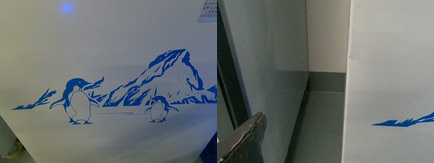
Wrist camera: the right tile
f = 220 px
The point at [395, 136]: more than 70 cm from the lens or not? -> no
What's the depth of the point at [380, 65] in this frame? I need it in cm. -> 23.6 cm
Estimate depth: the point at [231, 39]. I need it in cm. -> 27.8 cm
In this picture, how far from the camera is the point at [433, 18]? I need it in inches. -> 8.0 in
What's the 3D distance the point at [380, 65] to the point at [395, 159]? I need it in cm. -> 16.5 cm
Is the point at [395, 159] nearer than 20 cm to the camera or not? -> no
